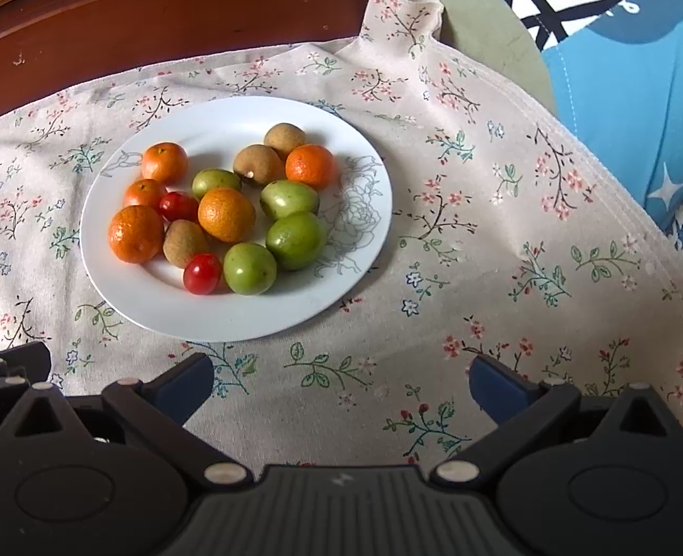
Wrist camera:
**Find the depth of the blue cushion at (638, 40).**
11.6 cm

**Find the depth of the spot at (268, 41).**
33.3 cm

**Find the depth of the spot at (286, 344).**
20.1 cm

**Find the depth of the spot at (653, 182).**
14.5 cm

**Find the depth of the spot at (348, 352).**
19.9 cm

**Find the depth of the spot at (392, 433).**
17.7 cm

